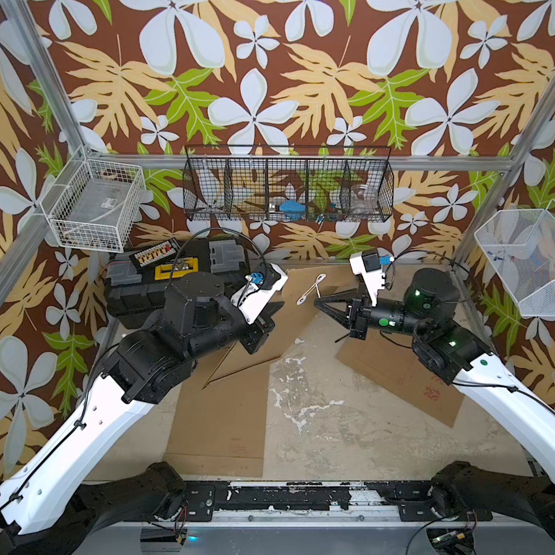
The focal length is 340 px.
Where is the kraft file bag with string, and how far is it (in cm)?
(217, 429), 86.0 cm
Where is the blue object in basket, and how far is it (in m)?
(294, 210), 0.956 m
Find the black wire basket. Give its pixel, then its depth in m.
(283, 182), 0.983 m
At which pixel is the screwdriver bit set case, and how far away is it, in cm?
(143, 257), 96.0 cm
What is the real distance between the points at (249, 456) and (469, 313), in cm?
83.2
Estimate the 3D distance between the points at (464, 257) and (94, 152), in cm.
124.5
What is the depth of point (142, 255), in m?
0.962
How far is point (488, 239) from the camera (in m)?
1.092
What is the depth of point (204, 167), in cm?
94.0
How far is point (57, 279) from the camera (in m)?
0.843
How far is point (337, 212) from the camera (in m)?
0.982
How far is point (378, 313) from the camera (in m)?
0.578
